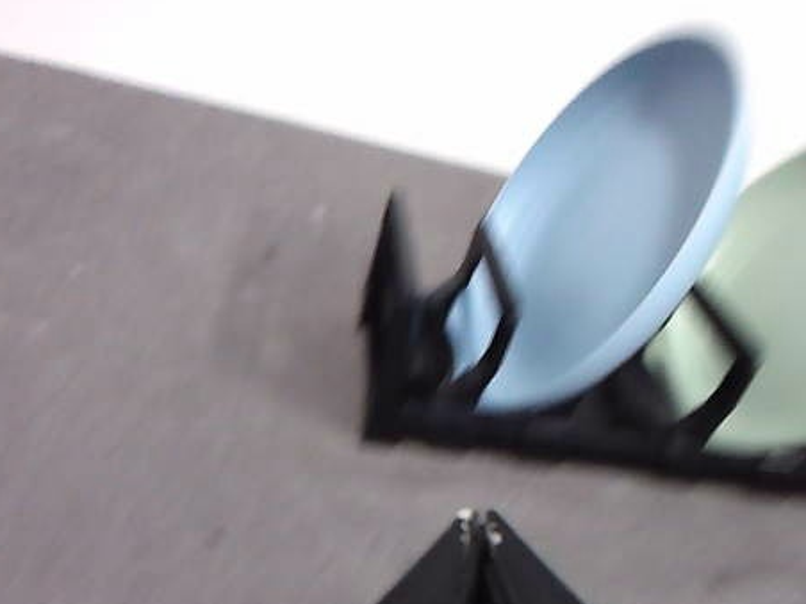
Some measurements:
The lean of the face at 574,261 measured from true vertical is 22 degrees.
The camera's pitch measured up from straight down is 62 degrees.
